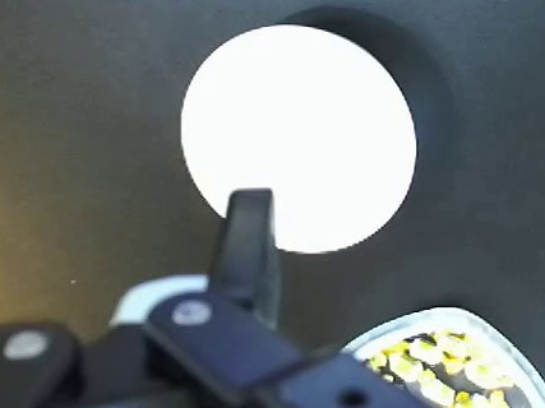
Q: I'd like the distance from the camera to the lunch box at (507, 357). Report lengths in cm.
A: about 67.5 centimeters
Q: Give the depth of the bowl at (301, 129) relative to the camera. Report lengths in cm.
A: about 70.4 centimeters
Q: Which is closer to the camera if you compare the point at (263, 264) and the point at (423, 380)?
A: the point at (263, 264)
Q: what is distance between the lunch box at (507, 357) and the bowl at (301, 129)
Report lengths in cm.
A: about 22.6 centimeters
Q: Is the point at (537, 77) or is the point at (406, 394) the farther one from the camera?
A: the point at (537, 77)
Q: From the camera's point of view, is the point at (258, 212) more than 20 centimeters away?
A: nope
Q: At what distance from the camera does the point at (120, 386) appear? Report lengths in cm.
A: about 11.5 centimeters
